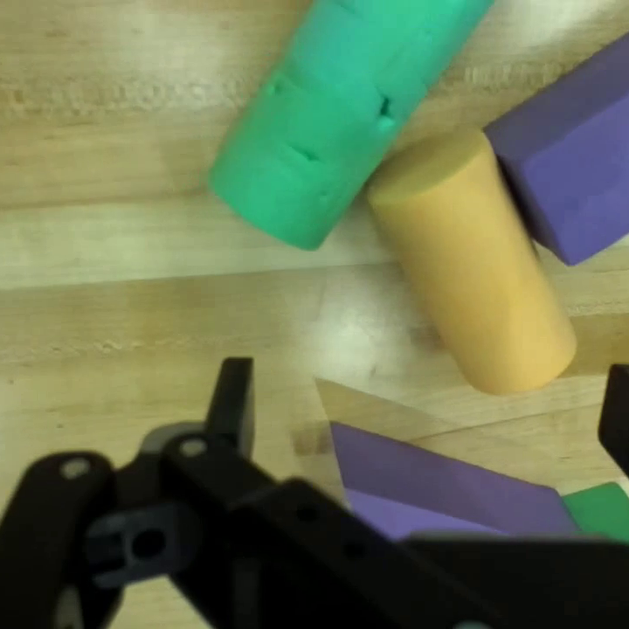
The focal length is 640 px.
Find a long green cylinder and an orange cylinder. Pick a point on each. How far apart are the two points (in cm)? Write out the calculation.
Long green cylinder: pixel (348, 114), depth ≈ 15.6 cm
Orange cylinder: pixel (475, 270), depth ≈ 17.5 cm
Gap in the image plane ≈ 5.1 cm
Depth gap = 17.5 - 15.6 = 1.9 cm
Total distance = sqrt(gap in the image plane^2 + depth gap^2) = sqrt(5.1^2 + 1.9^2) = 5.4 cm
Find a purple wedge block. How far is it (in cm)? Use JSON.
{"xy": [444, 481], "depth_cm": 23.4}
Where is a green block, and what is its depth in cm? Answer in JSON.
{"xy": [613, 514], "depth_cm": 25.4}
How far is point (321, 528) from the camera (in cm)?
8.7
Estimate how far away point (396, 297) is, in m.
0.221
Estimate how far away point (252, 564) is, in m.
0.092
